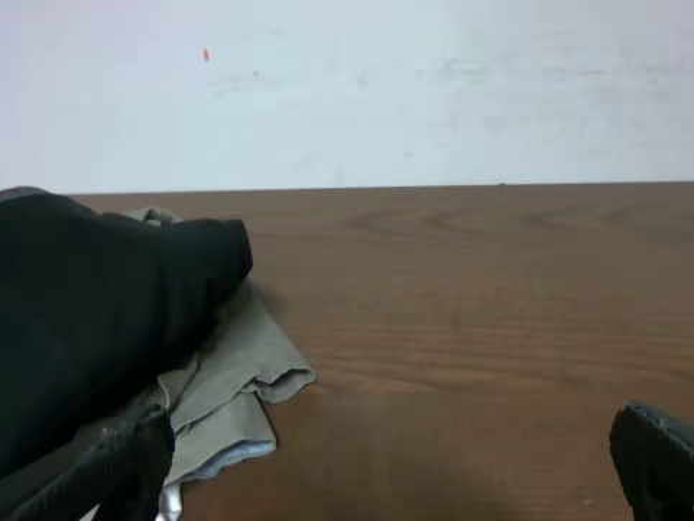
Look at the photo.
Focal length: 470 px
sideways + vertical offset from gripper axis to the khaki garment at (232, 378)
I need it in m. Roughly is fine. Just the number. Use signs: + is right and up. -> -0.10, -0.12
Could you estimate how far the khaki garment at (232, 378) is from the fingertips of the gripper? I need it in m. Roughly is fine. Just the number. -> 0.23
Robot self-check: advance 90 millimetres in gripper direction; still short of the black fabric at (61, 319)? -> yes
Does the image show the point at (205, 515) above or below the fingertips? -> below
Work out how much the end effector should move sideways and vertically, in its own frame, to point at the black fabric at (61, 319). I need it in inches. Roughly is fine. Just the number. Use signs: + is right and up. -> -6, -2
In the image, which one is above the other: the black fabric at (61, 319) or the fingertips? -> the black fabric at (61, 319)
